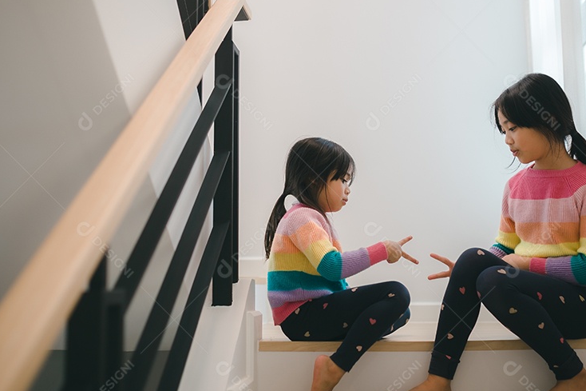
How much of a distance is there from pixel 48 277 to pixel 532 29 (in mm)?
2278

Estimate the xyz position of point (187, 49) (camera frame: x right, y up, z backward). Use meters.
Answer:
(-0.18, 0.25, -1.04)

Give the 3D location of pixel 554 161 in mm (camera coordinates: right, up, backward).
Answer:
(693, 89, -1601)

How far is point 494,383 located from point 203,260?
0.76m

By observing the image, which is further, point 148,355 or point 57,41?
point 57,41

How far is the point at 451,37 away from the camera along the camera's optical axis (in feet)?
8.25

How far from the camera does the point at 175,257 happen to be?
1024 mm

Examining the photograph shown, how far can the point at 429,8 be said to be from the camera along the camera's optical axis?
2.53 metres

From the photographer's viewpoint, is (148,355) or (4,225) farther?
(4,225)

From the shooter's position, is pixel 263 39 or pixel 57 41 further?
pixel 263 39

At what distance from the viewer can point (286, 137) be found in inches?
99.5

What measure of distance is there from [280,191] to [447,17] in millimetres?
1001

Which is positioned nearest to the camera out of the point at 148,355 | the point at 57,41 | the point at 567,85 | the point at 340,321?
the point at 148,355

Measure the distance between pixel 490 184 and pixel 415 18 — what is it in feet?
2.47

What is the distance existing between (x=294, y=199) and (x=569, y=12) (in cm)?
123

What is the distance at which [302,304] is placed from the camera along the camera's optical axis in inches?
63.9

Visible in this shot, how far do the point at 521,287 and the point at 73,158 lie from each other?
3.63 ft

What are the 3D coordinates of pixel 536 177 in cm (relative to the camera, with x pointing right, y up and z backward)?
(65, 5, -162)

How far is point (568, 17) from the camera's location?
197 centimetres

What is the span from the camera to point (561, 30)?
79.6 inches

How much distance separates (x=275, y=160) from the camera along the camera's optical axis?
8.27ft

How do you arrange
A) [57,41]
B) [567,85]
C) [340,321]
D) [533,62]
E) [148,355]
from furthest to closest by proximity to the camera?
[533,62] → [567,85] → [340,321] → [57,41] → [148,355]

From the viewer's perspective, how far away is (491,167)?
2.45 meters
